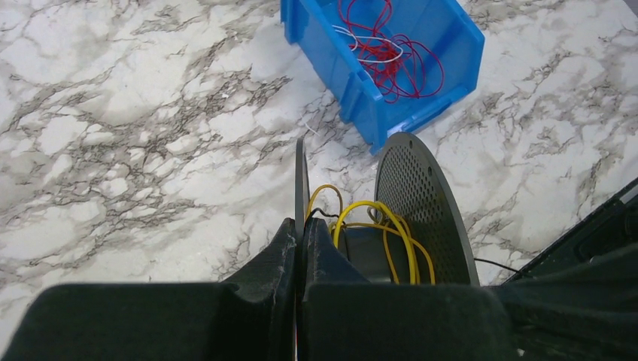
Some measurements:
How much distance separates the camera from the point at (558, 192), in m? 0.451
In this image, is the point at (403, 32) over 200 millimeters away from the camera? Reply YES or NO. YES
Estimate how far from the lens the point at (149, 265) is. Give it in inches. 14.8
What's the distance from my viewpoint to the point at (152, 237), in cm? 38.2
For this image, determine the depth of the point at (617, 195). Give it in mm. 461
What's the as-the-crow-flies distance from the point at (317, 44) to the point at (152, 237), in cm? 30.2
